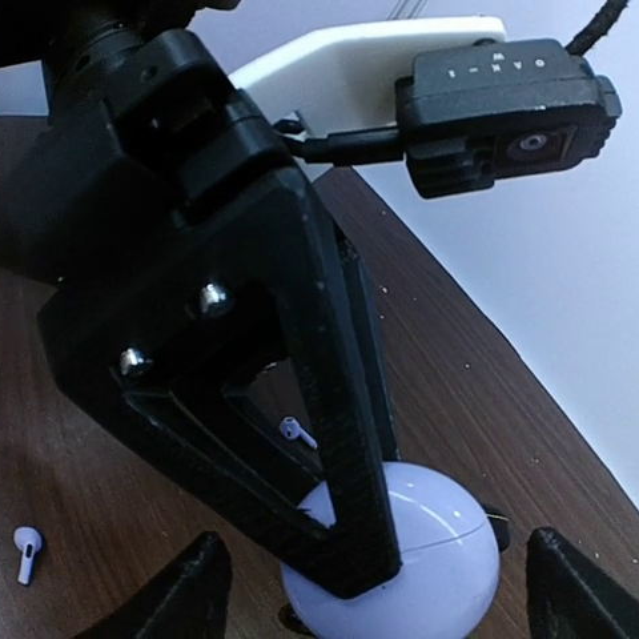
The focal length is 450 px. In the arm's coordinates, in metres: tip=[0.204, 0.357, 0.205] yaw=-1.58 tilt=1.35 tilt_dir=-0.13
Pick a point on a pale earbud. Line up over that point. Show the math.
Pale earbud: at (28, 539)
Where the gripper would land: (378, 558)
Offset right in the picture ≈ -0.114 m
Offset up in the picture ≈ 0.024 m
Picture right, in the arm's axes = (cos(yaw), sin(yaw)) = (cos(-1.58), sin(-1.58)) = (-0.009, -1.000)
Picture up, in the arm's axes = (-sin(yaw), cos(yaw)) = (1.000, -0.009)
Move = offset right · picture right + offset up · picture up = -0.114 · (-0.009, -1.000) + 0.024 · (1.000, -0.009) = (0.025, 0.114) m
Goal = tip + move = (0.204, 0.357) + (0.025, 0.114) = (0.229, 0.471) m
Distance to move = √(0.025² + 0.114²) = 0.117 m
Already lined up (within 0.02 m)? 0.117 ≥ 0.02, so no
